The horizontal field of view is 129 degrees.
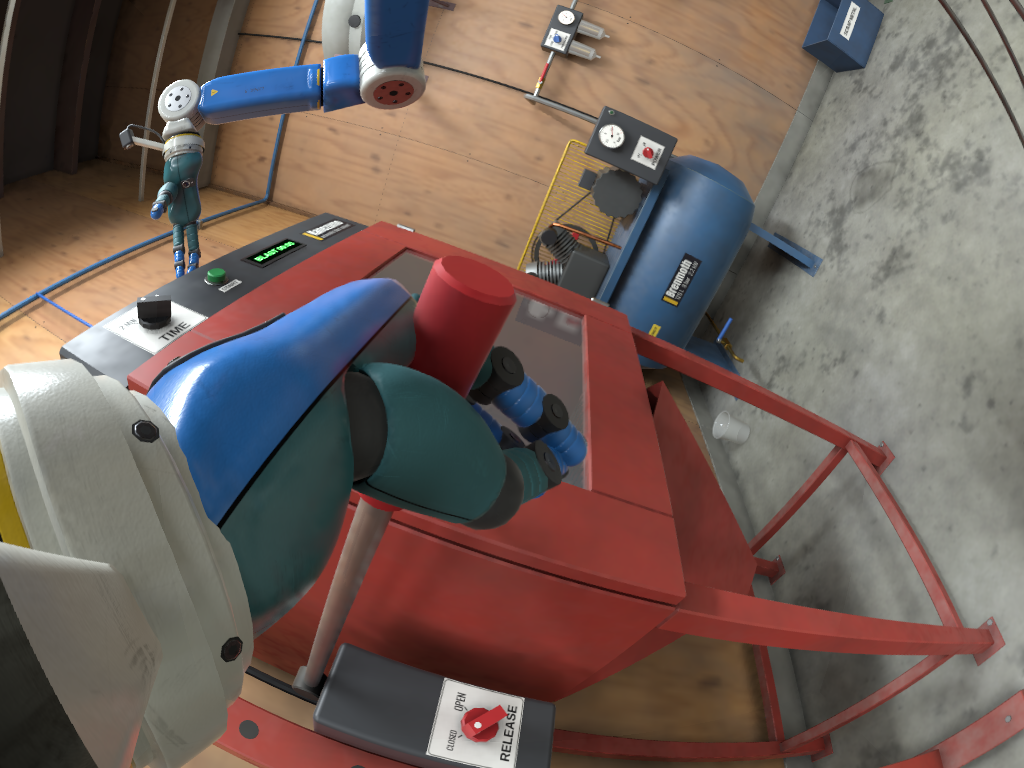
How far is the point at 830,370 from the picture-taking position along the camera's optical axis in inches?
47.51

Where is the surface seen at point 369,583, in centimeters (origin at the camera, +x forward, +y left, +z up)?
(35.7, 12.4, -17.4)

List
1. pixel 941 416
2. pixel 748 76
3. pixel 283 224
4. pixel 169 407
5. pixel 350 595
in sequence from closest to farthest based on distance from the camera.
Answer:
1. pixel 169 407
2. pixel 350 595
3. pixel 941 416
4. pixel 748 76
5. pixel 283 224

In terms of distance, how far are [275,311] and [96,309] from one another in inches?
48.58

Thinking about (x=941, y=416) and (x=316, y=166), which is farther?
(x=316, y=166)

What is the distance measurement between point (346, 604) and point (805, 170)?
7.500 feet

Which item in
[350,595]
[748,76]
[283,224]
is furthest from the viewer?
[283,224]

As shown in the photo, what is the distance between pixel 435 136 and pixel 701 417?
1778mm

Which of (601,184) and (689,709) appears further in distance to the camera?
(601,184)

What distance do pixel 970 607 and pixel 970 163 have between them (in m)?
1.134

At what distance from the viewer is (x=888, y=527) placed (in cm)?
78.8

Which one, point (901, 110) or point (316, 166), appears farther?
point (316, 166)

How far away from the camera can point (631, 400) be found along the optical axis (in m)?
0.552

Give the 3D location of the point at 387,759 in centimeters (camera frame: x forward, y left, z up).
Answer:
(28.7, 10.7, -32.2)

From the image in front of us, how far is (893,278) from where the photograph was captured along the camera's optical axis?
99.6 centimetres

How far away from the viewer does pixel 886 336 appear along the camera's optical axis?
38.85 inches

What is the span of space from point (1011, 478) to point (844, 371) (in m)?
0.688

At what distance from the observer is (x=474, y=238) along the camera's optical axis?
2.179m

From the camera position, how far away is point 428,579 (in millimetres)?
339

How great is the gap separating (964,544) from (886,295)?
773 mm

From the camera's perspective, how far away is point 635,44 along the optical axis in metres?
1.597

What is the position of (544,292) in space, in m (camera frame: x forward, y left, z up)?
(0.759, -0.055, 0.155)

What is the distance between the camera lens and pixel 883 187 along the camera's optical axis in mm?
1084
